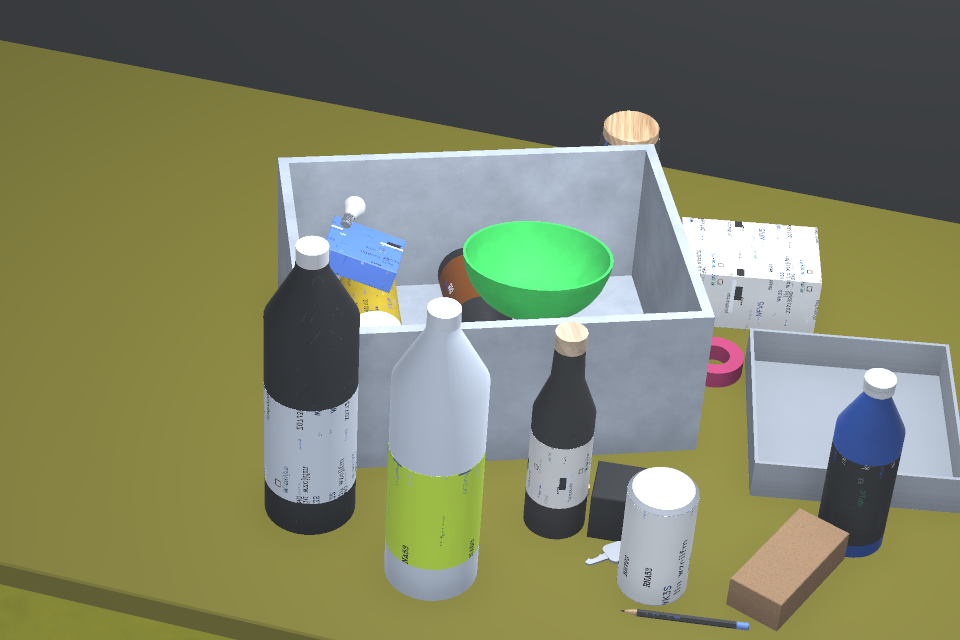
Would a ruler show the bottle at 864,464 as wider than 0.04 metres? (yes/no)
Yes.
For a 0.11 metres opening, is the box at 787,569 narrow enough? (yes/no)
Yes.
The key at 607,554 — depth? Use m. Round it. Leave out the unit.
2.2
How far away does the box at 787,569 sit from the point where this was shot? Use m. Round it. Leave out the unit.
2.2
